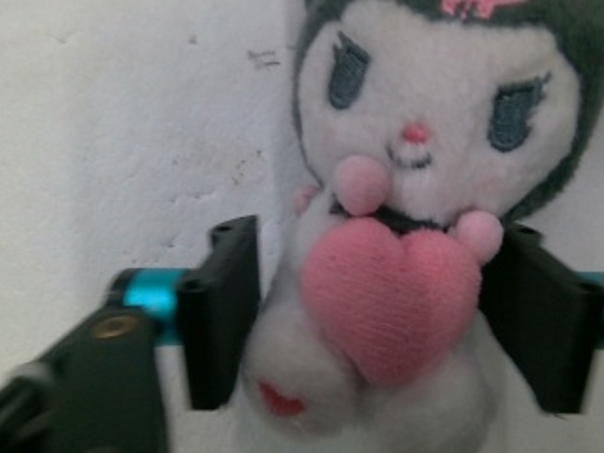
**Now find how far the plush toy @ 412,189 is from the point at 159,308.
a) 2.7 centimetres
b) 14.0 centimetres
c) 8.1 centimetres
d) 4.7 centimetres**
d)

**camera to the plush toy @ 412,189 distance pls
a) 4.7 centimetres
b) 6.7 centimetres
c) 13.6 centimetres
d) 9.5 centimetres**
b)

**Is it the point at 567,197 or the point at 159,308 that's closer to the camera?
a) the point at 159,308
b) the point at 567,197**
a)

